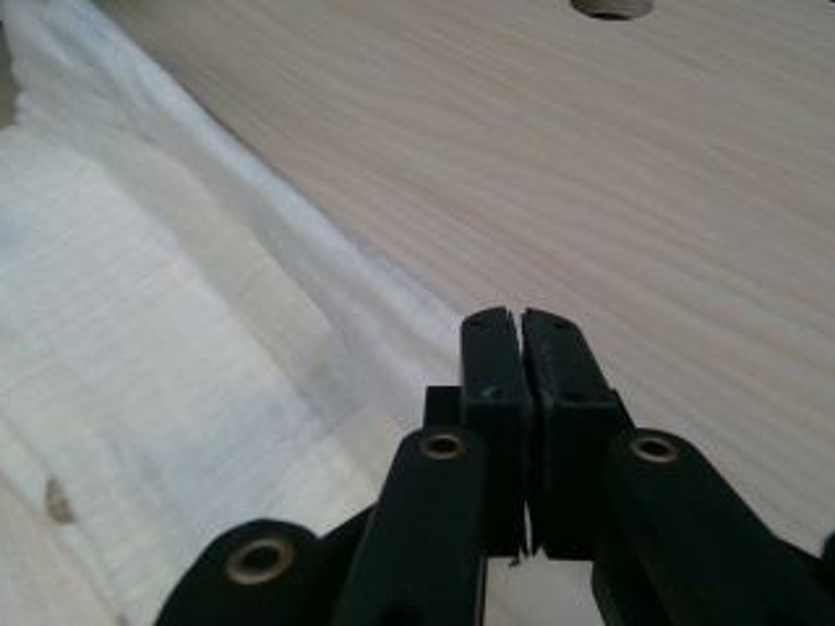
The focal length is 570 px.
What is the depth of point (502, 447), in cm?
7.7
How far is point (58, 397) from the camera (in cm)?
18.1
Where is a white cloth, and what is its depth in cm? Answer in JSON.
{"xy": [197, 350], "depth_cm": 19.0}
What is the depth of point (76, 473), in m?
0.166
